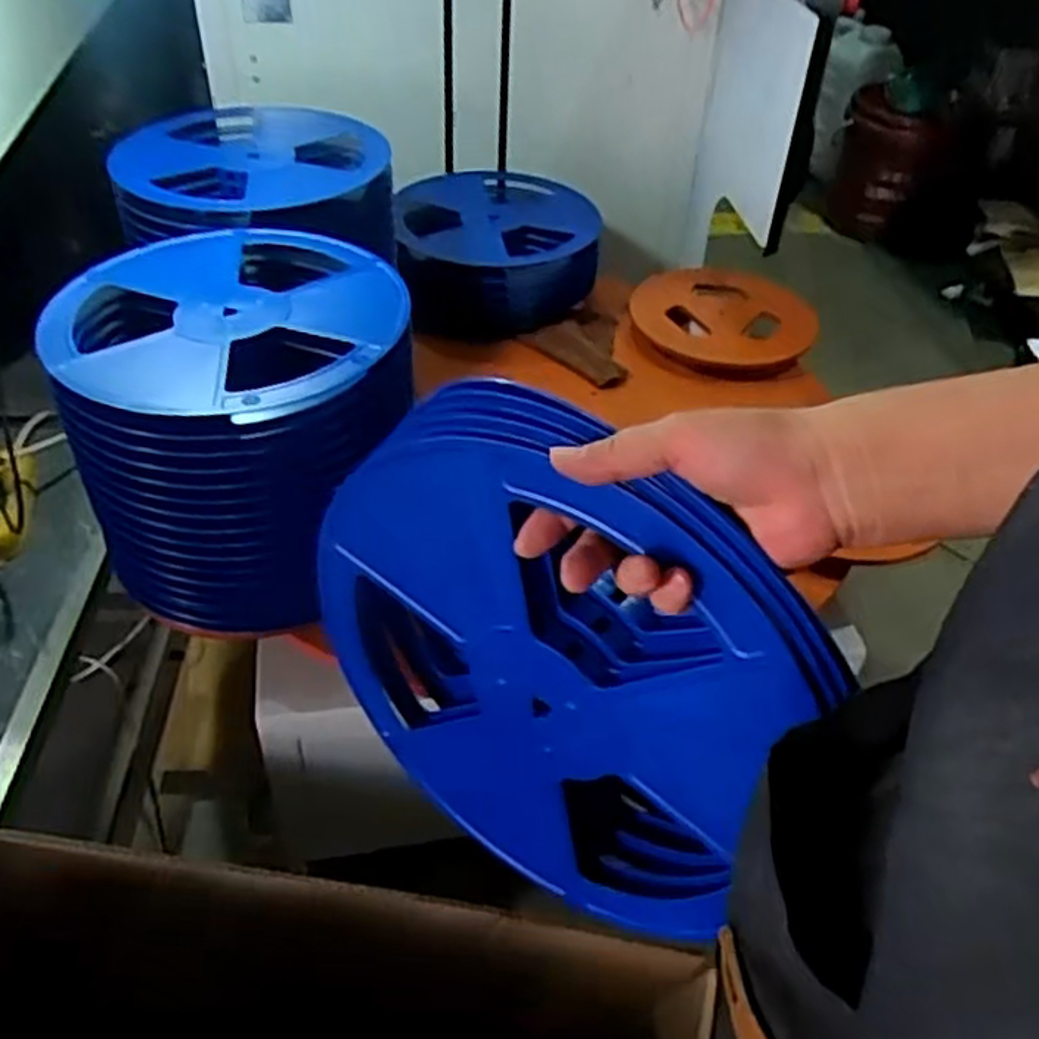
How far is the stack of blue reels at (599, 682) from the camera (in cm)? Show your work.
Edges: (337, 491), (755, 785)
Actual span: about 28.0 cm
Span in pixels = sqrt((755 - 337)^2 + (785 - 491)^2) = 511 px
Focal length: about 940 px
Depth = focal length * actual span / span in pixels = 940 * 28.0 / 511 = 51.5 cm
